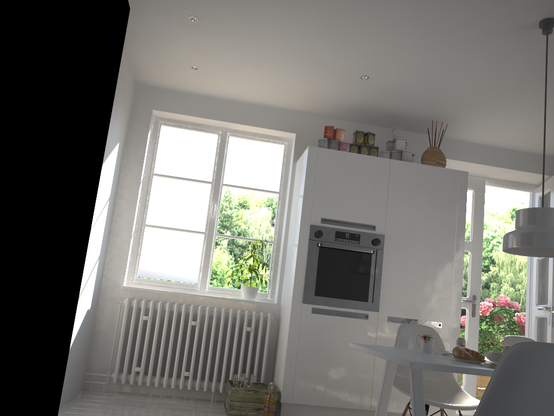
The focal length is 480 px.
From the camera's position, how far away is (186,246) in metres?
4.26

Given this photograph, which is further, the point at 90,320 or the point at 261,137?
the point at 261,137

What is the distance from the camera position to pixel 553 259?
4.36 metres

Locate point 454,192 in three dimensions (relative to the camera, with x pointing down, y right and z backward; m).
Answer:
(-0.28, 1.47, -3.97)

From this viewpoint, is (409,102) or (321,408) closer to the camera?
(321,408)

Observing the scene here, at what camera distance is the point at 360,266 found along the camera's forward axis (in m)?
3.75

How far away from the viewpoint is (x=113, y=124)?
358cm

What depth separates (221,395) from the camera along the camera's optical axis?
395 centimetres

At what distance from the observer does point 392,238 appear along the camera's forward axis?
12.6 feet

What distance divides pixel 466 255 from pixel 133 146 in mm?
11680

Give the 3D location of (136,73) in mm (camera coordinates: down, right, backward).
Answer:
(-1272, -1166, -3982)

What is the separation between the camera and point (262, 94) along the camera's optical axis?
13.5ft

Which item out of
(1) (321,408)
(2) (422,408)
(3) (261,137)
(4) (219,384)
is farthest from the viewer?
(3) (261,137)

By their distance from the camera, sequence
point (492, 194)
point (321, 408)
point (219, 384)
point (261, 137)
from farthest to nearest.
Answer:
point (492, 194)
point (261, 137)
point (219, 384)
point (321, 408)

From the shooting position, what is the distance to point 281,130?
171 inches

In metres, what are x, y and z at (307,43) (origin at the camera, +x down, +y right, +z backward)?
(-1.23, 0.20, -3.24)

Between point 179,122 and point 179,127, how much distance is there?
0.04 meters

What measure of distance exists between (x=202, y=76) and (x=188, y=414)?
259 centimetres

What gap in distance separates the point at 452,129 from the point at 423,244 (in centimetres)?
123

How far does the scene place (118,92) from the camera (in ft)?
11.7

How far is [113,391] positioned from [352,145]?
2769 mm

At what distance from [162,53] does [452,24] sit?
6.73ft

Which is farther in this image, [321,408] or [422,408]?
[321,408]
